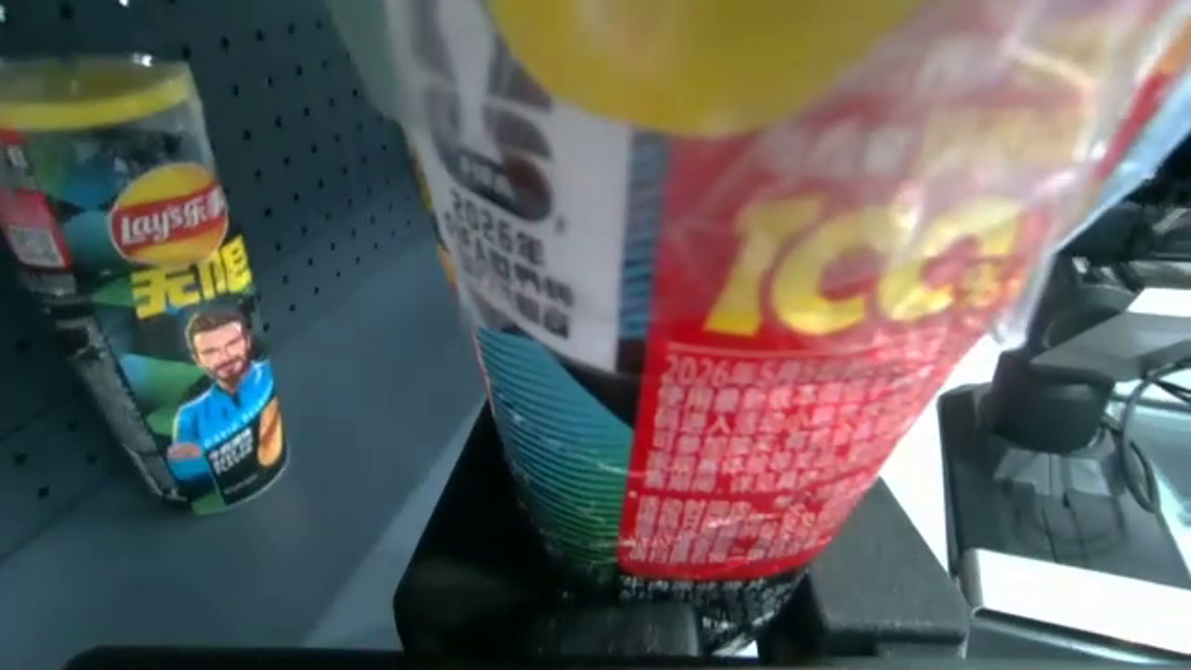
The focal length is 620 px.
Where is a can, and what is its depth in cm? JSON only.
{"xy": [121, 231], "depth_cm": 22.1}
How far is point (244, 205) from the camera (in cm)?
36.9
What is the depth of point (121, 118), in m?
0.206
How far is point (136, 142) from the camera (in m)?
0.212
